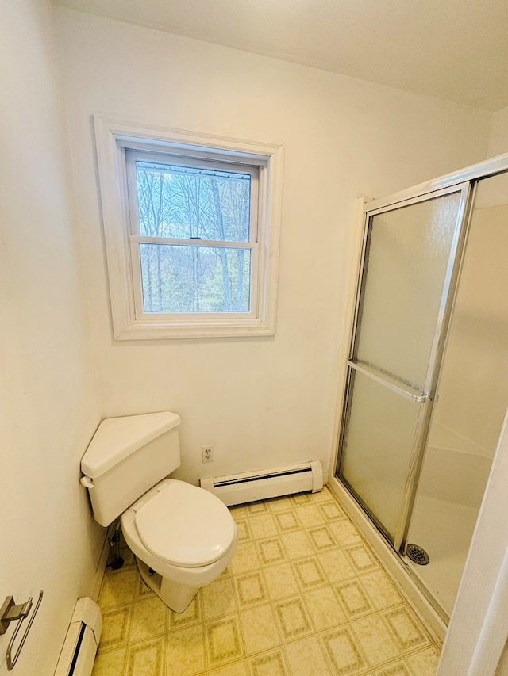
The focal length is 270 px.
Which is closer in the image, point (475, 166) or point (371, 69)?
point (475, 166)

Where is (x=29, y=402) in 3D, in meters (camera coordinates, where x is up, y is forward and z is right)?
(-0.18, 0.74, -0.60)

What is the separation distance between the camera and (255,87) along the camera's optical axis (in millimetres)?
1225

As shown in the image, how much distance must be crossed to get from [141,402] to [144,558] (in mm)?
649

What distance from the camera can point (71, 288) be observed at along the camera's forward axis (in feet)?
3.46

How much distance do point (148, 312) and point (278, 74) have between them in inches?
49.4

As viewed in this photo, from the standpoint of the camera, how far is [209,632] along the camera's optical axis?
107 centimetres

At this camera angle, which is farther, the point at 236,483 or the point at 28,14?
the point at 236,483

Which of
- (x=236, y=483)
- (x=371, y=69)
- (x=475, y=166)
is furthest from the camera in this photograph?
(x=236, y=483)

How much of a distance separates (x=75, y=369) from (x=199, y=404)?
64 centimetres

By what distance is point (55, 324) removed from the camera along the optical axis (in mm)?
914

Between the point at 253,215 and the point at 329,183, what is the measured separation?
41 cm

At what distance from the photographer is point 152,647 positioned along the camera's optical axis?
3.35ft

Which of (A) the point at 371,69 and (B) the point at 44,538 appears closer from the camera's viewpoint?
(B) the point at 44,538

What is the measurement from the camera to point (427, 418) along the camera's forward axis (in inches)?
46.7

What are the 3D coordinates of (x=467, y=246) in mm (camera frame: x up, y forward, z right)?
(354, 1051, 821)

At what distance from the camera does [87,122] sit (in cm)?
109

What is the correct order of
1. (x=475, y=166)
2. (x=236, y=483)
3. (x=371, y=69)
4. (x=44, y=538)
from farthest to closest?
(x=236, y=483), (x=371, y=69), (x=475, y=166), (x=44, y=538)

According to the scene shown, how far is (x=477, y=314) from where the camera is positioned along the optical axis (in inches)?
60.1

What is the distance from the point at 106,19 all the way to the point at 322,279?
1377 mm

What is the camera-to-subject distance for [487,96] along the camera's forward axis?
4.58ft

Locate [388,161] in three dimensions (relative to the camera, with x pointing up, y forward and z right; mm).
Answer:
(931, 1439, 708)

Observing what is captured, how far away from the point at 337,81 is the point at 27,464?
194 cm
